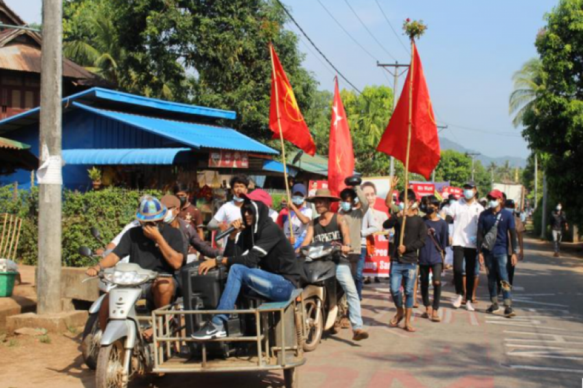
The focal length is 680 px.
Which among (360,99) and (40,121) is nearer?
(40,121)

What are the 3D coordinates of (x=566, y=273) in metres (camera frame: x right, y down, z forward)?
(7.60, 2.21, 18.70)

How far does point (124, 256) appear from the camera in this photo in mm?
6621

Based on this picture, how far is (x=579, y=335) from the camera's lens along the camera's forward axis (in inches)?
371

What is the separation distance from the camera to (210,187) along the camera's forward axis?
17281 mm

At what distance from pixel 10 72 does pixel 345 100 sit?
33.2 meters

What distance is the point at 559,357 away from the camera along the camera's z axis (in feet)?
26.2

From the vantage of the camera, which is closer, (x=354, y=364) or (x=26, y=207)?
(x=354, y=364)

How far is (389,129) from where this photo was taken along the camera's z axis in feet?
36.2

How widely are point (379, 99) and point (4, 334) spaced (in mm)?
47409

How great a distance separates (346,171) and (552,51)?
1314 cm

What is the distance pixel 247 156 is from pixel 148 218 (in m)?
11.7

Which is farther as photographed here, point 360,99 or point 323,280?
point 360,99

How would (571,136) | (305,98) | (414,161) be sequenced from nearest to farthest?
(414,161) < (571,136) < (305,98)

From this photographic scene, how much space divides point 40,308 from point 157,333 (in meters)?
3.72

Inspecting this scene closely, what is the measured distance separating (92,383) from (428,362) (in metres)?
3.67

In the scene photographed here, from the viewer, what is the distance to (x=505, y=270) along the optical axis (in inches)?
443

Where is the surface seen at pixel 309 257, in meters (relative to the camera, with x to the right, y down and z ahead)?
(0.23, 0.78, 8.41)

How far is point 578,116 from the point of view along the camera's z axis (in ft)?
73.5

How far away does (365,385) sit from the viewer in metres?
6.65

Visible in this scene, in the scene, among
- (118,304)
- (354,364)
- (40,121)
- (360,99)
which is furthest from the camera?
(360,99)

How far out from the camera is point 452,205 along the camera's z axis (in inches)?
513

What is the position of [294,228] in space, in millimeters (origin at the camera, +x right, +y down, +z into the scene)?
(52, 612, 11953)
